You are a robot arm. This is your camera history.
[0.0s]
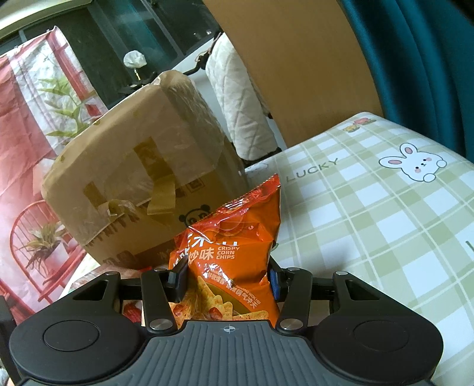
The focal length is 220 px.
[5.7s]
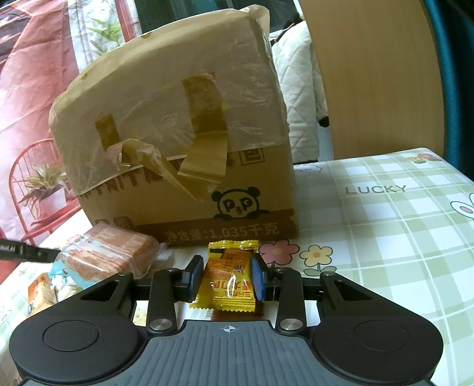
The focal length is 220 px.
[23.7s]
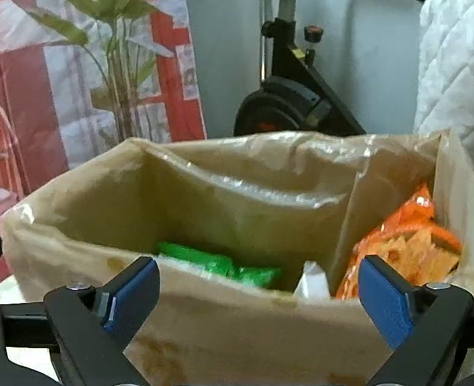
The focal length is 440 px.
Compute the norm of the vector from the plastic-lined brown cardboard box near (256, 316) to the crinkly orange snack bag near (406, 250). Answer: roughly 11.2 cm
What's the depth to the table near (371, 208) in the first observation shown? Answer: roughly 21.1 cm
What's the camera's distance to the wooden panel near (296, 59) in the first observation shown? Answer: roughly 44.7 cm
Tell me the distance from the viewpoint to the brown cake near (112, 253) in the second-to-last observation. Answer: roughly 20.0 cm
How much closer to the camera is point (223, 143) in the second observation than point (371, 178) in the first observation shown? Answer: 7.0 cm
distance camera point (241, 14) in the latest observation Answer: roughly 160.7 cm
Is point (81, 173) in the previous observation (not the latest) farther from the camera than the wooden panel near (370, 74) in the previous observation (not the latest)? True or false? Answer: false
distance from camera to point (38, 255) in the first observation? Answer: roughly 77.0 cm
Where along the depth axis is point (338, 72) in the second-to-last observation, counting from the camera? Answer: roughly 41.1 cm
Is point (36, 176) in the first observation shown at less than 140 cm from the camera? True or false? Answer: true
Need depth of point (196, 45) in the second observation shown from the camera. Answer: roughly 14.3 cm
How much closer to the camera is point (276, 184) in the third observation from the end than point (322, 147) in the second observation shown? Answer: 60.3 cm
